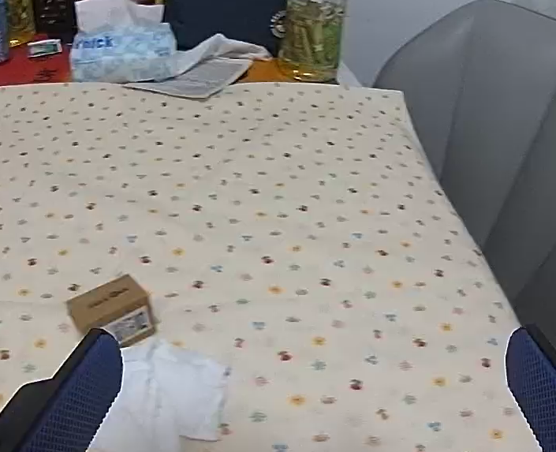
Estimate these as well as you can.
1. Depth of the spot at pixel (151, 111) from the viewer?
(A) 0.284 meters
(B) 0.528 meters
(B) 0.528 meters
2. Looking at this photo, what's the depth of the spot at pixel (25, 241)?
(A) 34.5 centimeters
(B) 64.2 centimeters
(A) 34.5 centimeters
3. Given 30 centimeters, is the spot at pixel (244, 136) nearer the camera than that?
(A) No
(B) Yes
(A) No
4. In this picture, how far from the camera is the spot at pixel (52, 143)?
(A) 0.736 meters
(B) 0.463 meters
(B) 0.463 meters
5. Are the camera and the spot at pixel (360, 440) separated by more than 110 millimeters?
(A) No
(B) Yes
(B) Yes
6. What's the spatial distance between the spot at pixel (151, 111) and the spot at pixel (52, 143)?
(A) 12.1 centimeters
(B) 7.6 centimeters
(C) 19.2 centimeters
(A) 12.1 centimeters
